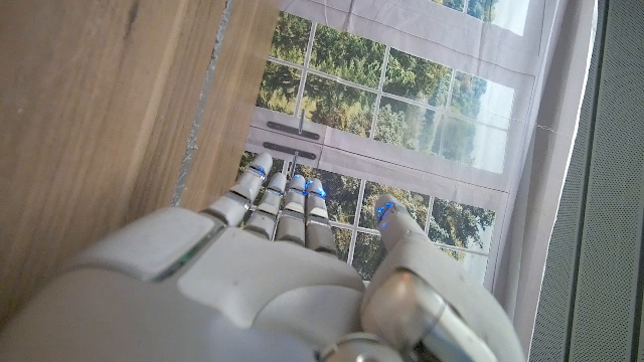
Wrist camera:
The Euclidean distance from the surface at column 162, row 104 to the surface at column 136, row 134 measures 3.5 cm.
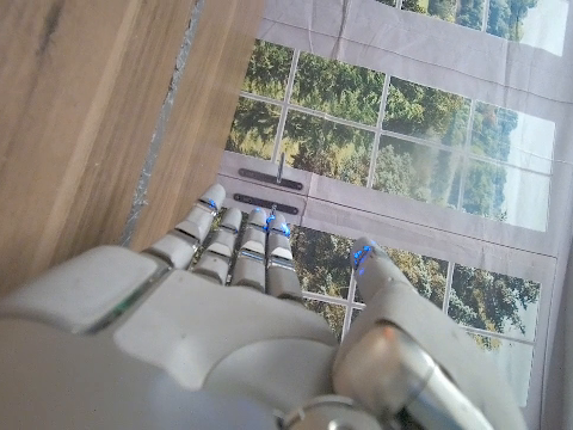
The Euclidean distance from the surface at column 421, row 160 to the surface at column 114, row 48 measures 55.0 cm.
